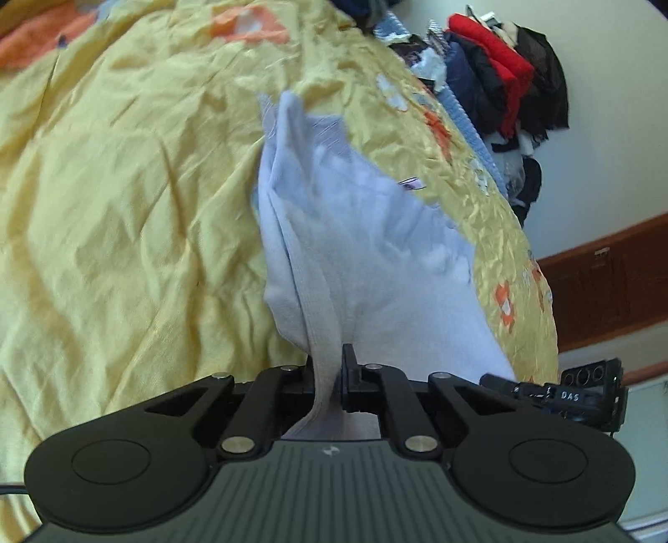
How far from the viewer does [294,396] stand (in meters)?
0.090

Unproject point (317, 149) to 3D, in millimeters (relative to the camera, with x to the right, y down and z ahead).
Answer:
(-10, -104, 237)

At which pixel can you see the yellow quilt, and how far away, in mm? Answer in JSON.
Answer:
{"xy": [125, 188], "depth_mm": 126}

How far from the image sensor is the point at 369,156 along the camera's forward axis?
29.4 centimetres

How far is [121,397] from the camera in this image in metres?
0.107

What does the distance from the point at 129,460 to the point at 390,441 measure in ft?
0.190

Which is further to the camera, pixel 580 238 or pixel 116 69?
pixel 580 238

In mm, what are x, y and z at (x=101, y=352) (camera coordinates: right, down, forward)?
(-99, 32, 106)

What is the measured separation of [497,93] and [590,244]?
4.587 ft

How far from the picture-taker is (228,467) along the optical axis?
5.2cm

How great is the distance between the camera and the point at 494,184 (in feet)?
2.251

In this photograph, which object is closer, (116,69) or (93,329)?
(93,329)

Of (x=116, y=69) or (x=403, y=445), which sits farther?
(x=116, y=69)

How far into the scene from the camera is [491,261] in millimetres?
479

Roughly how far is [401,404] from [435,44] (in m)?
1.598

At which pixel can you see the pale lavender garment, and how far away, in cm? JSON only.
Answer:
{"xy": [355, 234], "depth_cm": 23.7}

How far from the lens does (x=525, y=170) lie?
162.7 cm

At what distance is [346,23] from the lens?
1.200ft

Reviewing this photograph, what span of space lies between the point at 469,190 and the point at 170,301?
528 millimetres
